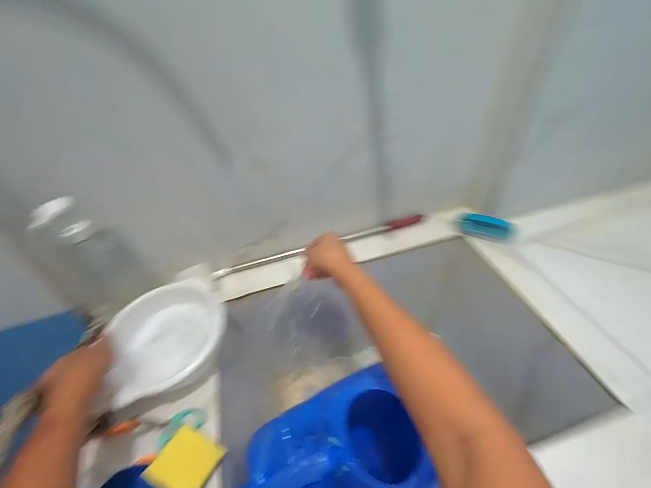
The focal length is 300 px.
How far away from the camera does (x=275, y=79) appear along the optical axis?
52.8 cm

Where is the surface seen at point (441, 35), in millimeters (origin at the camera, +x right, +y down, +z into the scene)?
(185, -331, 471)

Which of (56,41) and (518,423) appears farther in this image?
(518,423)

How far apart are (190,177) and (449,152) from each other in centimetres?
51.8

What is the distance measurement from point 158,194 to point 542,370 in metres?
0.792

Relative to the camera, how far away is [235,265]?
2.185ft

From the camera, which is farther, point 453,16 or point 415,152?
point 415,152

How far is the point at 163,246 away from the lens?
1.880ft

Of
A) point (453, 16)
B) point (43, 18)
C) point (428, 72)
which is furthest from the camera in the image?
point (428, 72)

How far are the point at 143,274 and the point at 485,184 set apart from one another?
0.732 meters

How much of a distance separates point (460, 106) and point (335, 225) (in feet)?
1.109

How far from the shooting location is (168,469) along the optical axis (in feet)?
1.292

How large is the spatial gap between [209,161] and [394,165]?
374 millimetres

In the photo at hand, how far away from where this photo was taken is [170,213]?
1.791 feet

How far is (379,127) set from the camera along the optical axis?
1.891 ft

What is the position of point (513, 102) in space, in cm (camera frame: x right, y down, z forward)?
(34.1, -25.6, 53.7)

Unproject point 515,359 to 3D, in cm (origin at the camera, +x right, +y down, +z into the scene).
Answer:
(39.8, 24.2, 62.0)

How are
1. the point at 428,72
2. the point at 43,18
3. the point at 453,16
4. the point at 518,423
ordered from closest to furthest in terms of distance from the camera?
the point at 43,18
the point at 453,16
the point at 428,72
the point at 518,423

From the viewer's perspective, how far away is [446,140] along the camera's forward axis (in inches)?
23.69

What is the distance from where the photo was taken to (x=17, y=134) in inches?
16.59

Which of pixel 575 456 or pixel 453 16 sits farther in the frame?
pixel 453 16

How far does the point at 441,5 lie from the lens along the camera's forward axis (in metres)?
0.442

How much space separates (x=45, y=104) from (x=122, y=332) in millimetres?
382
